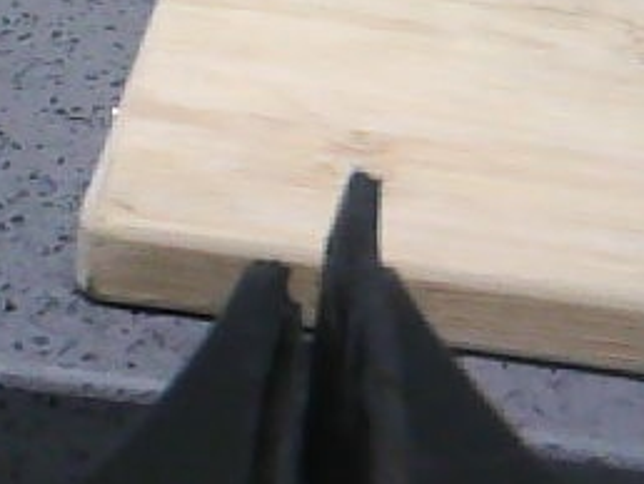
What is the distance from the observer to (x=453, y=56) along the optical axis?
0.245 m

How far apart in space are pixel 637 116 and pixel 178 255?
97mm

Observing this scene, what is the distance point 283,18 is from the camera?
0.248 m

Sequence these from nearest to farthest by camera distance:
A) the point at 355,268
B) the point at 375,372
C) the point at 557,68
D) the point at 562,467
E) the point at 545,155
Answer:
the point at 375,372
the point at 355,268
the point at 562,467
the point at 545,155
the point at 557,68

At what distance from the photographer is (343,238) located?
0.424ft

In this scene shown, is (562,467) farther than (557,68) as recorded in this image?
No

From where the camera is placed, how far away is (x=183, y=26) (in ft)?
0.790

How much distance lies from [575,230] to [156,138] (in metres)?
0.073

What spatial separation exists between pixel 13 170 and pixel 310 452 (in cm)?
12.3

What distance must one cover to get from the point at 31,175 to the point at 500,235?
0.283 ft

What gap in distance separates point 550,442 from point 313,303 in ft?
0.135

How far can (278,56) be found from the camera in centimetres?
23.7

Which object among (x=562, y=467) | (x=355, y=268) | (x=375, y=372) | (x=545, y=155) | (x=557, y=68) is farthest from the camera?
(x=557, y=68)

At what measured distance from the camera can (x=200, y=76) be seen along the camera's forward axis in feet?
0.746

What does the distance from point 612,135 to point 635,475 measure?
2.67 inches

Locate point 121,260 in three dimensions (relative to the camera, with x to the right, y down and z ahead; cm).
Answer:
(-3.2, 0.3, 19.6)

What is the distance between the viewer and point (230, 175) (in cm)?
20.6

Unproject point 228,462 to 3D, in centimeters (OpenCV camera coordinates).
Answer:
(-0.6, 1.5, 8.5)

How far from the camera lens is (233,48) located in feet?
0.777

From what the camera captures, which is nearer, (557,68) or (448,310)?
(448,310)

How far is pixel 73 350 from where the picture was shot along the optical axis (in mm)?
193

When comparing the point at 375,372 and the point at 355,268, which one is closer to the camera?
the point at 375,372

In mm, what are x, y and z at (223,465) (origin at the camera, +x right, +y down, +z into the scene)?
(-7, 15, 84)
